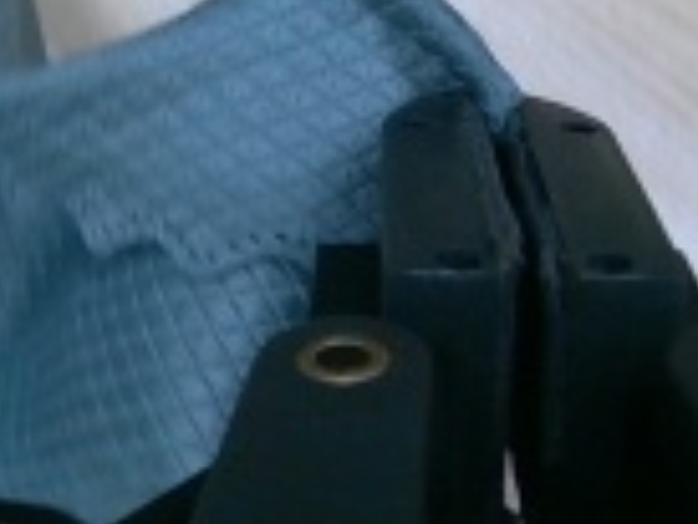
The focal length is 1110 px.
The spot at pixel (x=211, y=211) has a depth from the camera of 12.6 cm.
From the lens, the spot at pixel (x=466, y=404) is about 8.1 cm away.
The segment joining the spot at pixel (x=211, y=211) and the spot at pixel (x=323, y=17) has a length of 2.6 cm.
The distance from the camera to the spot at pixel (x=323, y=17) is 12.9 cm.
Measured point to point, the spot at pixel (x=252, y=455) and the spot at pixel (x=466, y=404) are 2.2 cm apart.
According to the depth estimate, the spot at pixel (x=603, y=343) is 7.9 cm from the camera.
